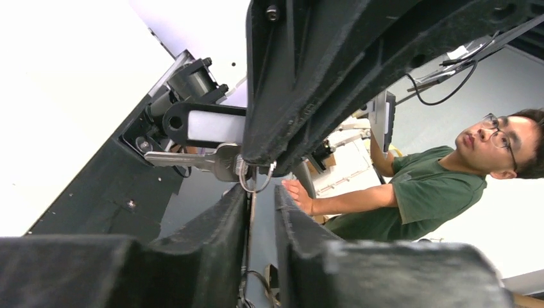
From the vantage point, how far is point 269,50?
5.17 inches

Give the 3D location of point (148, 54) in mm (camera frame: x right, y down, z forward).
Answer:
(-257, -218, 582)

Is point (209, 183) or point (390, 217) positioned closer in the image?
point (209, 183)

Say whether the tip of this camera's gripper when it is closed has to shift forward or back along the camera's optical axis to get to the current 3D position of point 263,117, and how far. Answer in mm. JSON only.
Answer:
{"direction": "back", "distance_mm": 30}

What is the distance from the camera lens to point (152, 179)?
1.416 ft

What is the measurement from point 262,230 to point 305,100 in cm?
57.9

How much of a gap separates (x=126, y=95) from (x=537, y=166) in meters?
1.007

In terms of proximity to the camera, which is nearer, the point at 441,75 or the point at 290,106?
the point at 290,106

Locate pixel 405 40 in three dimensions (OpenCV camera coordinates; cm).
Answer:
(5.4, -4.7, 11.1)

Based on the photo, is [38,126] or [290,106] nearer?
[290,106]

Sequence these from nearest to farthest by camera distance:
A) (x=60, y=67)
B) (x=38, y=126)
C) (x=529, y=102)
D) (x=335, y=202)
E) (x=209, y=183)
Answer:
(x=38, y=126) < (x=60, y=67) < (x=209, y=183) < (x=335, y=202) < (x=529, y=102)

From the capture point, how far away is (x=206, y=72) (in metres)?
0.427

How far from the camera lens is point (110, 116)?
16.50 inches

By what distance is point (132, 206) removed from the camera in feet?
1.240

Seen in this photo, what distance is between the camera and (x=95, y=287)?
3.0 centimetres

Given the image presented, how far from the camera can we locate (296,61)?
0.114 m

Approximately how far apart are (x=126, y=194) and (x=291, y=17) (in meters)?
0.352

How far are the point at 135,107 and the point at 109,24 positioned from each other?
0.183 m

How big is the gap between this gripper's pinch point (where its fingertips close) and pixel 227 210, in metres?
0.049

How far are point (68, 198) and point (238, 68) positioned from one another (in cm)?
31.0

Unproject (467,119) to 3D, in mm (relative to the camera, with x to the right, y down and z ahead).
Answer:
(1963, -376, 2738)

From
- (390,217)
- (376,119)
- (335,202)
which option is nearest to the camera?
(376,119)

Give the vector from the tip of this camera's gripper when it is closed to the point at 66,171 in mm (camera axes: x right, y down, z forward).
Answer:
(-237, -1, 176)

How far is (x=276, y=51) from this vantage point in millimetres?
128

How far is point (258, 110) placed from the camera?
0.123 meters

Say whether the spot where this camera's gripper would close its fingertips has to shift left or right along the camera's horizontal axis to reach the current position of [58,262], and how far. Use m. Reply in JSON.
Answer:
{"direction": "left", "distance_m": 0.019}

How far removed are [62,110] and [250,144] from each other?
35.6cm
